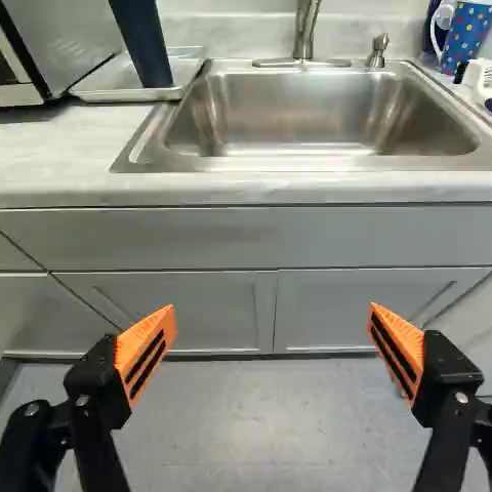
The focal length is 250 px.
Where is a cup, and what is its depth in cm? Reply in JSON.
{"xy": [473, 21], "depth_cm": 50.3}
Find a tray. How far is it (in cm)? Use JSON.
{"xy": [113, 82], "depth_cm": 54.7}
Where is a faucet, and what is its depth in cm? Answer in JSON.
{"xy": [304, 40], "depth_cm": 60.4}
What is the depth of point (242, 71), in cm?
61.5
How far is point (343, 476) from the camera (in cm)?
78.5
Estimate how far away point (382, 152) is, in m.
0.700
